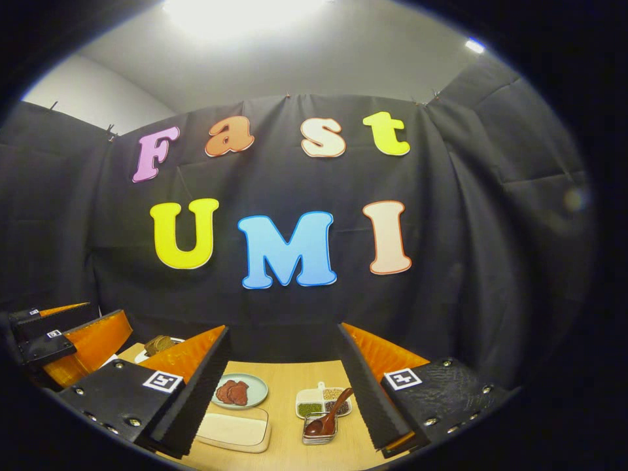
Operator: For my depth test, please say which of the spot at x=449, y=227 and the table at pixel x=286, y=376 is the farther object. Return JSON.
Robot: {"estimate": "spot at x=449, y=227"}
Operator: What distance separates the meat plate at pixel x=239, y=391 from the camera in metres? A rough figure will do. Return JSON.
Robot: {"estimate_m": 0.45}
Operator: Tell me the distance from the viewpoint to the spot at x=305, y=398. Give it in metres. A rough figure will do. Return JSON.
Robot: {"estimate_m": 0.45}
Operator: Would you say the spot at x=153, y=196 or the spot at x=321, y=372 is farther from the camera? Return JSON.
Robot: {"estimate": "spot at x=153, y=196"}
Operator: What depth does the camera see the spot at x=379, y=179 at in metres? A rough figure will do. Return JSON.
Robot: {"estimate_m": 0.84}
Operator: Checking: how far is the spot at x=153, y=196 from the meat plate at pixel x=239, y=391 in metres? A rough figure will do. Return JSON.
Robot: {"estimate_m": 0.95}
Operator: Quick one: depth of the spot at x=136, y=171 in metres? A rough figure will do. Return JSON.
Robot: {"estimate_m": 0.71}
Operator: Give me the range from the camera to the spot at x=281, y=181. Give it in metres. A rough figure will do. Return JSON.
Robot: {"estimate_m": 0.80}
